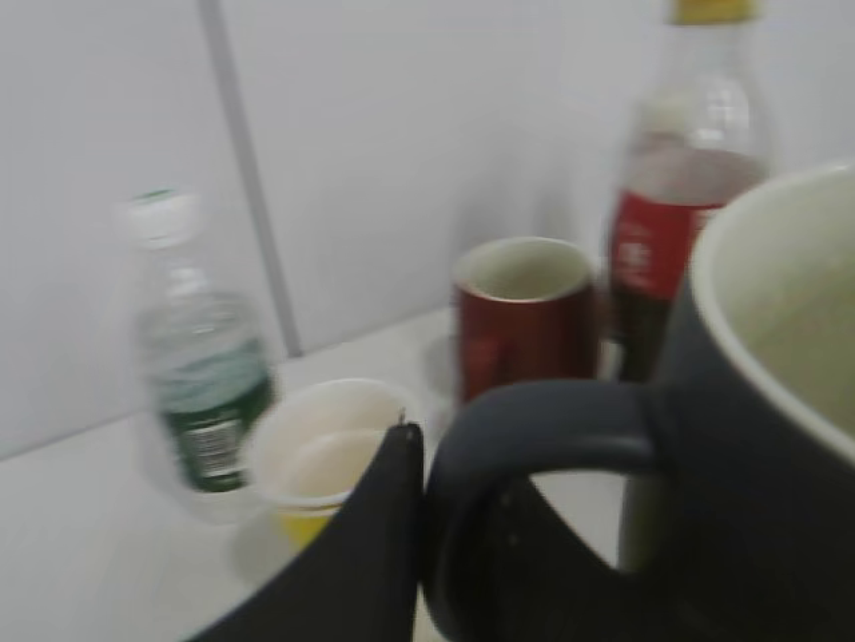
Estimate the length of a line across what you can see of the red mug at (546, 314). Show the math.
True span ≈ 7.6 cm
Edges: (458, 321), (596, 311)
Span in the image = √((596 − 458)² + (321 − 311)²) = 138 px
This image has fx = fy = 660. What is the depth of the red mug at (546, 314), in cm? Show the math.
Depth = focal length × true span / span in the image = 660 × 7.6 / 138 = 36.3 cm
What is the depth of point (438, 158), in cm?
46.3
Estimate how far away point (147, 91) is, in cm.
36.4
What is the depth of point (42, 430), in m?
0.42
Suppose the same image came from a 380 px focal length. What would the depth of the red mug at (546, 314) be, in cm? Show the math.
Depth = focal length × true span / span in the image = 380 × 7.6 / 138 = 20.9 cm
